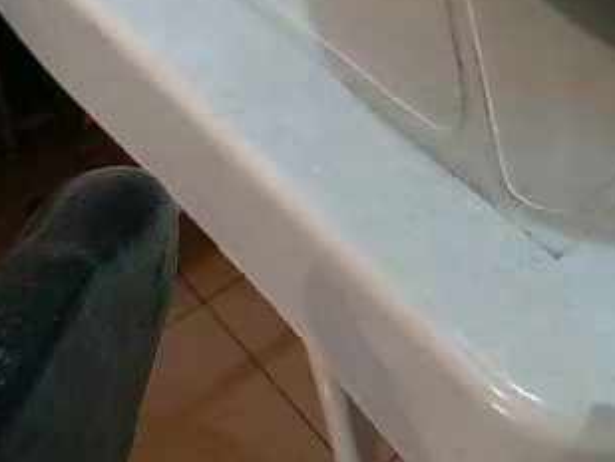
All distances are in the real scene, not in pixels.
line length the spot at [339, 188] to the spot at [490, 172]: 3.0 centimeters.
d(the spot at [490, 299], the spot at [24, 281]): 8.6 centimeters.
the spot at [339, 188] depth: 15.3 centimeters.
